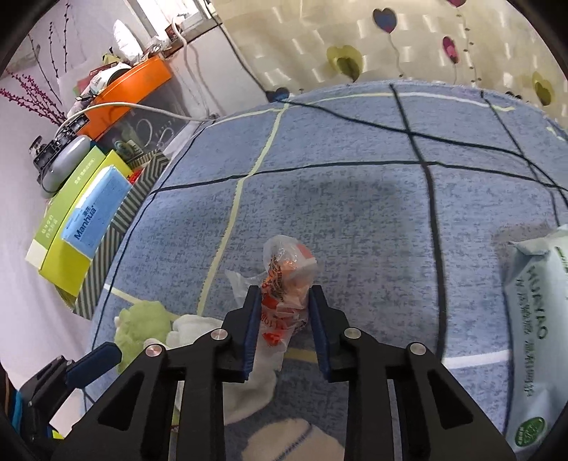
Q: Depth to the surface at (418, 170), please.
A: 15.4 cm
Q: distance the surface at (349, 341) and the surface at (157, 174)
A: 40.2 cm
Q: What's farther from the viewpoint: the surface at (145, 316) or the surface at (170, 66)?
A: the surface at (170, 66)
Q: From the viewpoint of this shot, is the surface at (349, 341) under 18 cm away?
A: yes
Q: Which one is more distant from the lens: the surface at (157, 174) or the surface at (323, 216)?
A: the surface at (157, 174)
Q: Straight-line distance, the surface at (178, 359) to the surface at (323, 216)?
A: 13.4 cm
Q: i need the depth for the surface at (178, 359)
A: 6.6 cm
